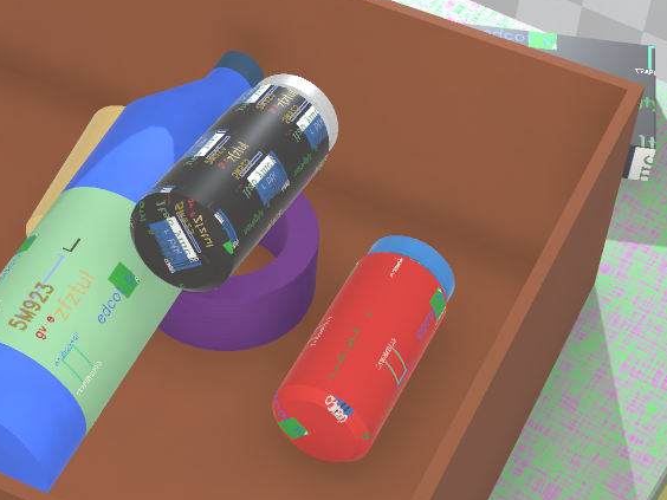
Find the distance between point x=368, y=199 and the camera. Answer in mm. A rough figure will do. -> ~1159 mm
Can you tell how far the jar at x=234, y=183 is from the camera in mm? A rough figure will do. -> ~918 mm
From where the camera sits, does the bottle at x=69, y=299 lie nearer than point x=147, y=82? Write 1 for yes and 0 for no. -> 1
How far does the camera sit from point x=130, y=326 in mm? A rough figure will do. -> ~948 mm
